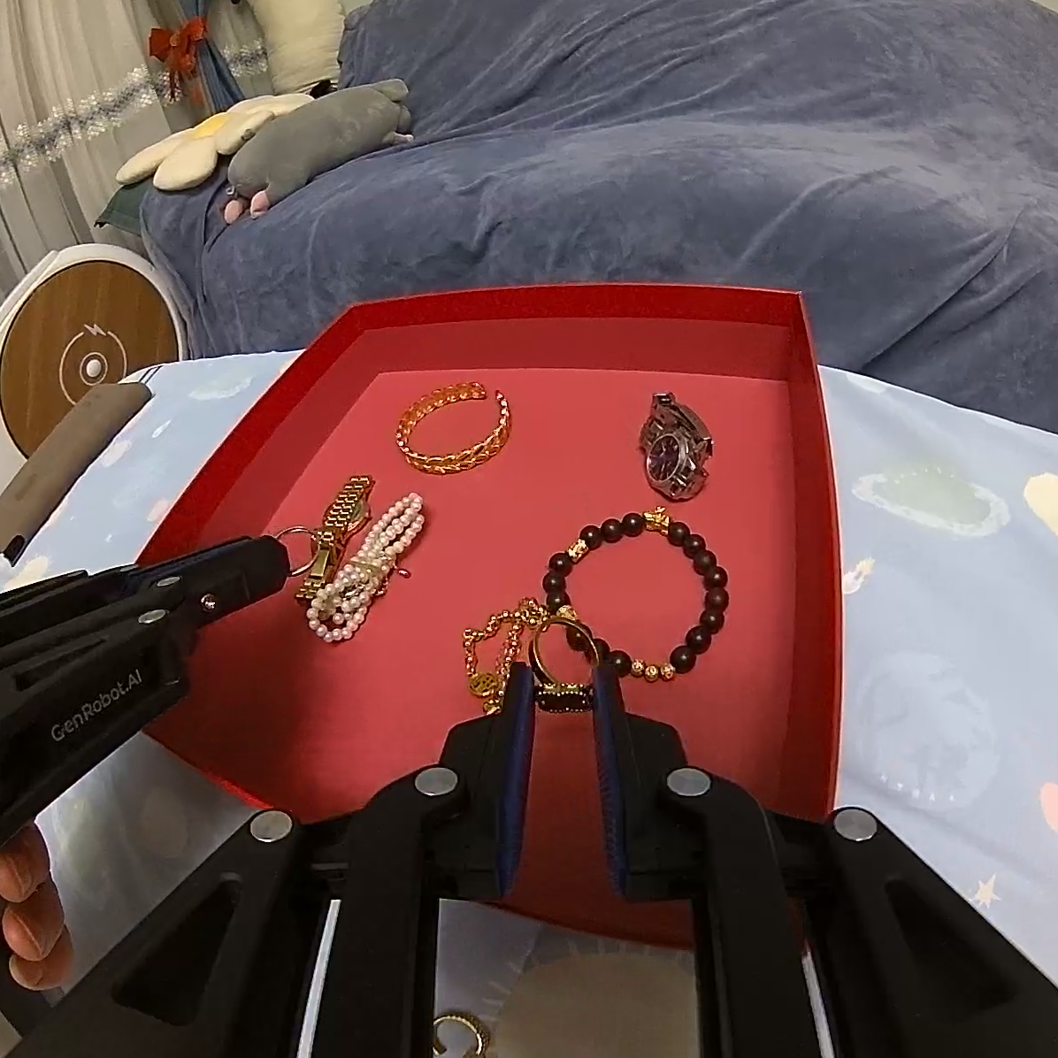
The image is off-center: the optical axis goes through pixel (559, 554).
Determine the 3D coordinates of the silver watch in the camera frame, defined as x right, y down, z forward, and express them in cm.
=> [4.4, -3.5, 20.2]
